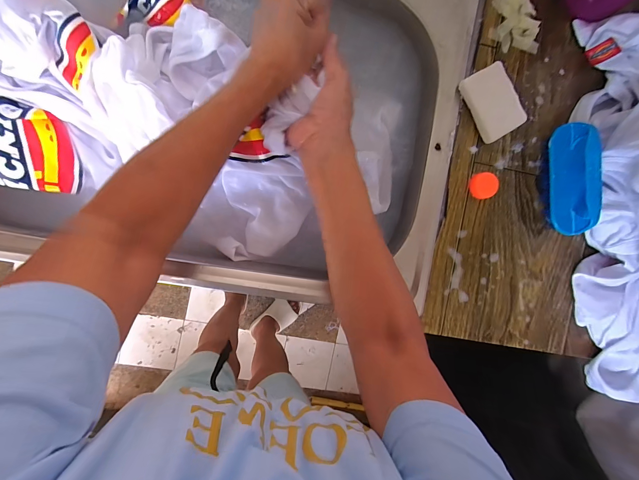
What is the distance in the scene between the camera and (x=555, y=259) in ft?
1.247

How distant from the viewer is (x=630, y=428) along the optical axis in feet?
2.442

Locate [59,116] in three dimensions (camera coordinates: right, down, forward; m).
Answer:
(-0.294, -0.140, 0.332)

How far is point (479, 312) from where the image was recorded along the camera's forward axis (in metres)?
0.372

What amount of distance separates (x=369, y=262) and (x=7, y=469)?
0.257 metres

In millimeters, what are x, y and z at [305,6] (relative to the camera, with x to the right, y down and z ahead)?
(-13, -216, 271)

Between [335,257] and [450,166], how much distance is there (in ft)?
0.599

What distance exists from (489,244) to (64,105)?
1.716ft

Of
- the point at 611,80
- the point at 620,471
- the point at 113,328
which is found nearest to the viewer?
the point at 113,328

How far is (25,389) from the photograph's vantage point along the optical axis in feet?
0.417

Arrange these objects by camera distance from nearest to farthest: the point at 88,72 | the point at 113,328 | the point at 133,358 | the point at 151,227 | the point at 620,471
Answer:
the point at 113,328, the point at 151,227, the point at 88,72, the point at 620,471, the point at 133,358

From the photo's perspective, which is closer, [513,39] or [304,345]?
[513,39]

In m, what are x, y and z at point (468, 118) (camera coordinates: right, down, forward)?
(0.181, -0.147, 0.356)

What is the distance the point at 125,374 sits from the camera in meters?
1.101

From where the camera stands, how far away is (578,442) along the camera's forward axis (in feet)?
2.189

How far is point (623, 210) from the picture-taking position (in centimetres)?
32.3

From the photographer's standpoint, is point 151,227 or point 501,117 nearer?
point 151,227

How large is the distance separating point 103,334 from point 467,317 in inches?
14.69

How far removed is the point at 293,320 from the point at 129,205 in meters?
0.966

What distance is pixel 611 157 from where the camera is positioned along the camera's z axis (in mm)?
319

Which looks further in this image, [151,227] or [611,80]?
[611,80]

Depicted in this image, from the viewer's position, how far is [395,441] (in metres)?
0.207

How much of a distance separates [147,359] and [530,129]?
131.5 centimetres
